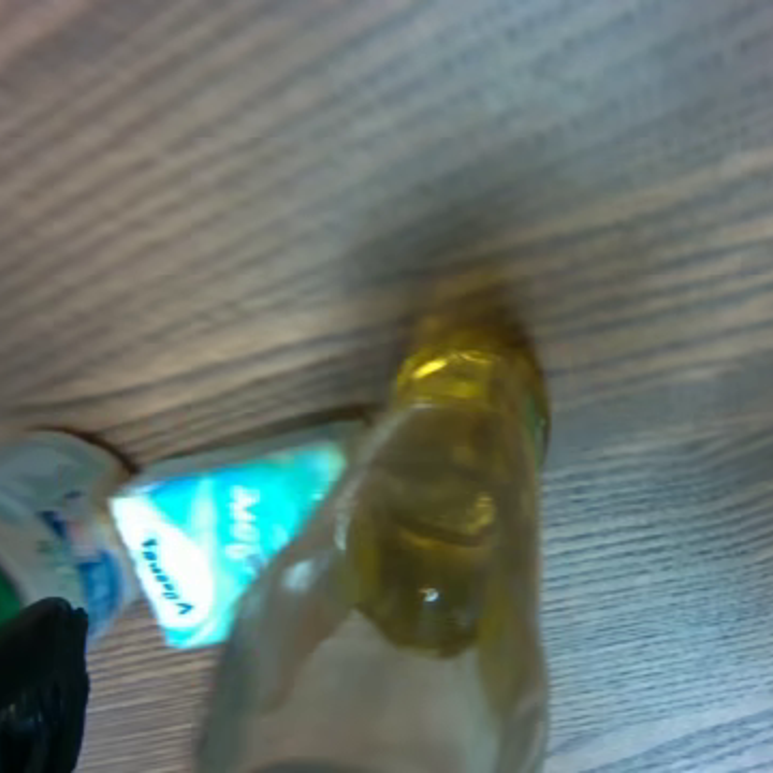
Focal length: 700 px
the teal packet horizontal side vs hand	Left.
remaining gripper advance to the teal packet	0.087 m.
